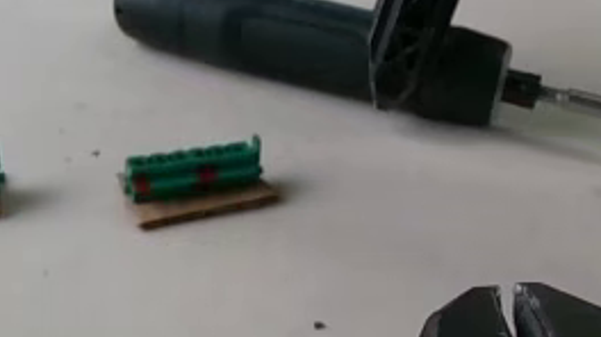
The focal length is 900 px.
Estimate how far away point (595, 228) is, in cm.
33.5
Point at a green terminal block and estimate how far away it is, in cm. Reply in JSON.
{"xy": [219, 167], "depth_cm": 30.8}
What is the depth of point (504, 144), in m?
0.37
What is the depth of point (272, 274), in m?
0.29
